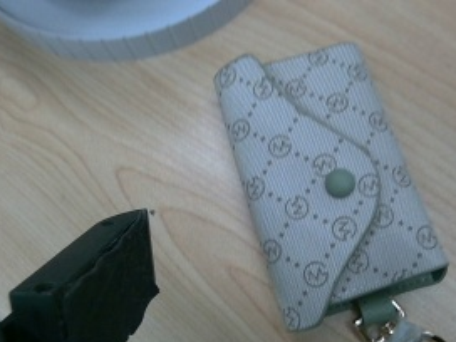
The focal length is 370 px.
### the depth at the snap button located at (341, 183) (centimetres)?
It's roughly 12.9 centimetres from the lens.

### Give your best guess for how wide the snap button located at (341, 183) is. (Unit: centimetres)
1.0 centimetres or so.

